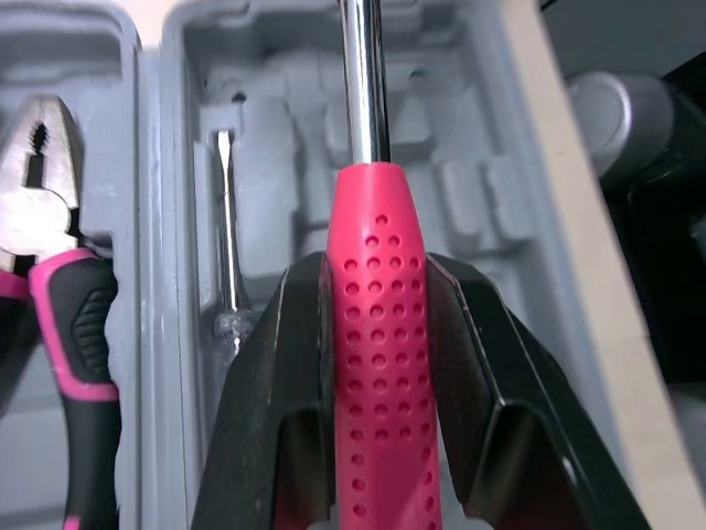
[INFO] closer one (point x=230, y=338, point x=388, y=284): point x=388, y=284
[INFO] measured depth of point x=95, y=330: 127 mm
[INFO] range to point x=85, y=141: 148 mm
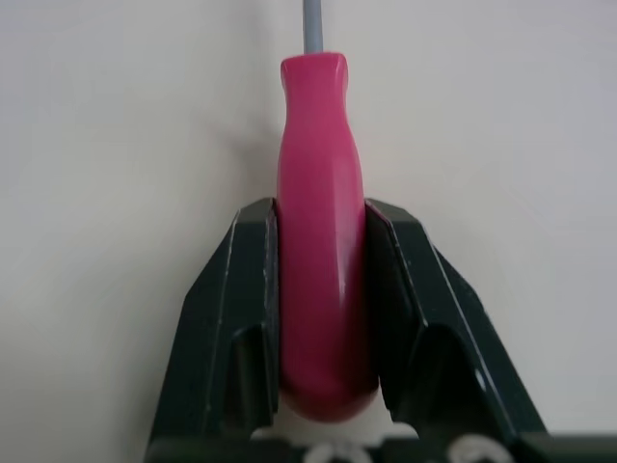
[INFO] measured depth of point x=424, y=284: 60 mm
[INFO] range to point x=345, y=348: 68 mm
